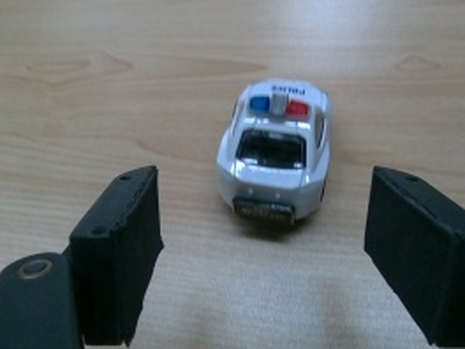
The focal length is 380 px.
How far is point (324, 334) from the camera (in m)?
0.13
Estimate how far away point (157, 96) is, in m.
0.19
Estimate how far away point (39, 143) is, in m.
0.18
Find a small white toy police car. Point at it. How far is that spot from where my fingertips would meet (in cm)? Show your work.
Where the fingertips would meet: at (260, 194), depth ~ 11.2 cm
Small white toy police car: at (273, 150), depth ~ 13.4 cm
Ahead = object depth - fingertip depth = 13.4 - 11.2 = 2.2 cm
Right of the fingertips ~ 0.6 cm
Down from the fingertips ~ -1.4 cm
Total distance = sqrt(ahead**2 + right**2 + down**2) = sqrt(2.2**2 + 0.6**2 + (-1.4)**2) = 2.7 cm
